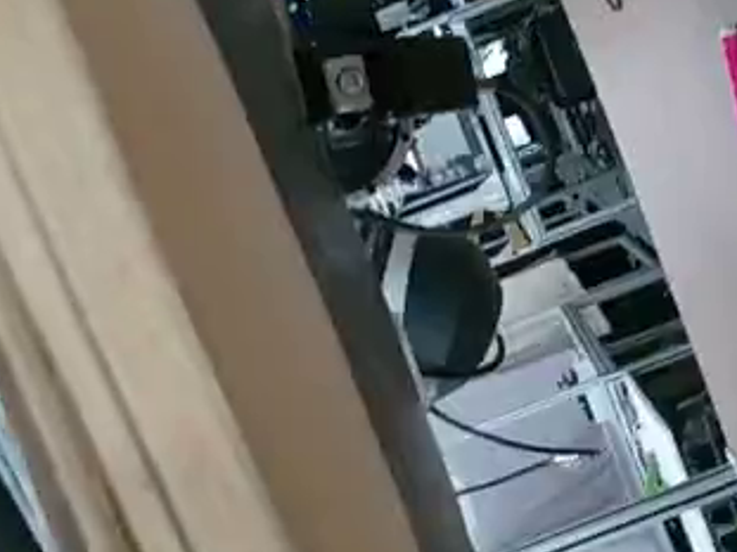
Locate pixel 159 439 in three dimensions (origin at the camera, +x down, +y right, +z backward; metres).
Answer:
(0.015, -0.019, -0.087)

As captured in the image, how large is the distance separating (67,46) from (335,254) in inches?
4.08

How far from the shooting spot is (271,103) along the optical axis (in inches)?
6.90

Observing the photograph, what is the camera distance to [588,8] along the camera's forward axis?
1225 mm

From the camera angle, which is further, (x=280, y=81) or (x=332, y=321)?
(x=280, y=81)

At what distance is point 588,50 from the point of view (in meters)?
1.336

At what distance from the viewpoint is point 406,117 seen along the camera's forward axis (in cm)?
38.3

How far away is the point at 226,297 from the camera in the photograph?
94 mm

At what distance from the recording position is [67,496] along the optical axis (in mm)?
89

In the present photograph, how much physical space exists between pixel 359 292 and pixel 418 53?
19.8 cm

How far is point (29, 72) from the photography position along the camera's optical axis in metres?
0.087

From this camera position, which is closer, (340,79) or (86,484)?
(86,484)

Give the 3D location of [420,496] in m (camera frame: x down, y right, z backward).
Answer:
(0.036, 0.009, -0.151)

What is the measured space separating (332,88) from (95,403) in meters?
0.281

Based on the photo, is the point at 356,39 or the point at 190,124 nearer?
the point at 190,124

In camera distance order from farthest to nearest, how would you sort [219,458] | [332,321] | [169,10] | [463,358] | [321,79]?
[463,358] > [321,79] > [332,321] > [169,10] > [219,458]

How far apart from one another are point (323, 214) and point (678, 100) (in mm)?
862

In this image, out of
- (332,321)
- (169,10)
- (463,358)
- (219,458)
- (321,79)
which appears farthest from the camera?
(463,358)

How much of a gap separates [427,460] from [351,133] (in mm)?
223

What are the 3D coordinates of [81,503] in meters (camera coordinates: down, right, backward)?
(0.021, -0.027, -0.089)

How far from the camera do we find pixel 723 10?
2.373 feet

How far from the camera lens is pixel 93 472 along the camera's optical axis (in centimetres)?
8.8
